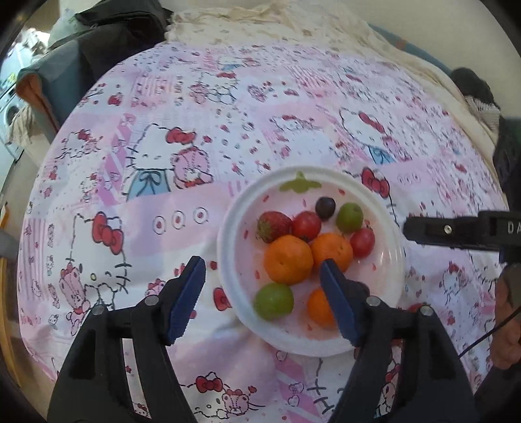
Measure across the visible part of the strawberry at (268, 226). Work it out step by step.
True size ≈ 3.3 cm
Endpoints: (256, 232), (289, 217)
Size in the image = √((289 - 256)² + (232 - 217)²) = 36 px
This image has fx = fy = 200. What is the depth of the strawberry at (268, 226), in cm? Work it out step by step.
Distance = focal length · true size / size in the image = 200 · 3.3 / 36 = 18.3 cm
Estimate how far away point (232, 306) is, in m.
0.142
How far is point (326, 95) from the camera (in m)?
0.337
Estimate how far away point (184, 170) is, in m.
0.202
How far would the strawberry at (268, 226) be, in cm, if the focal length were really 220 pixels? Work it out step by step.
Distance = focal length · true size / size in the image = 220 · 3.3 / 36 = 20.2 cm
